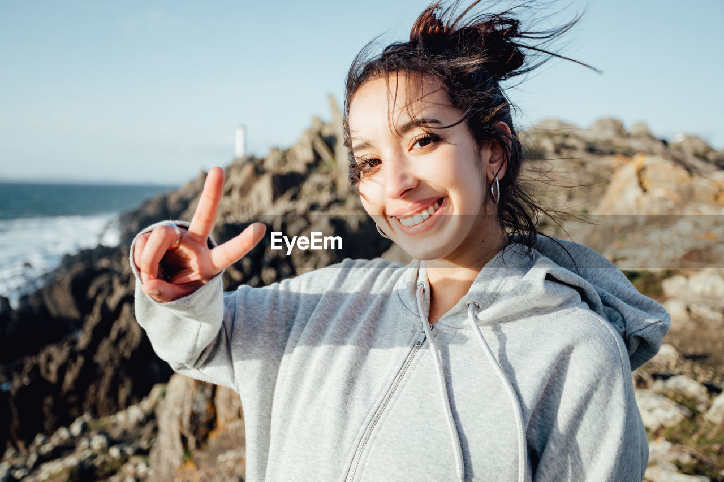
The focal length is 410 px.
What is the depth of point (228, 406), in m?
3.967
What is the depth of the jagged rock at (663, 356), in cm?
341.8
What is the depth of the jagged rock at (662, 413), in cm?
276.4
